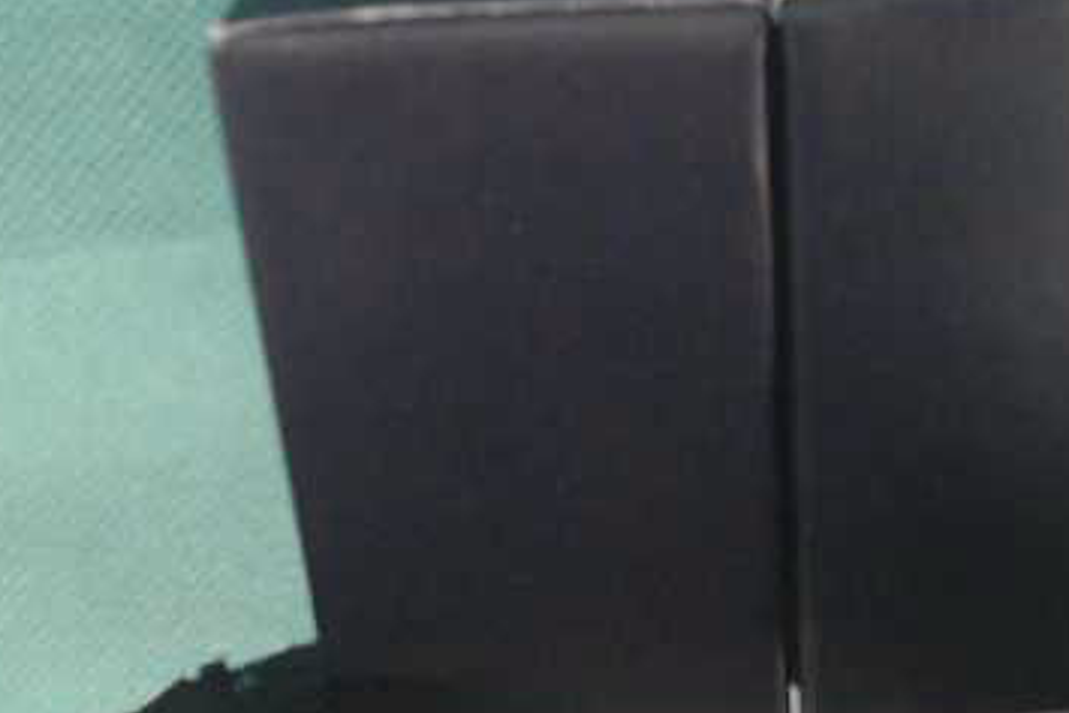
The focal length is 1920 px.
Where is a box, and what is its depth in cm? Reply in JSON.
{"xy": [495, 82], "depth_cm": 10.3}
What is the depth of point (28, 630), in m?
0.22
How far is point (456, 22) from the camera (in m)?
0.10
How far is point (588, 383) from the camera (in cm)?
11.3
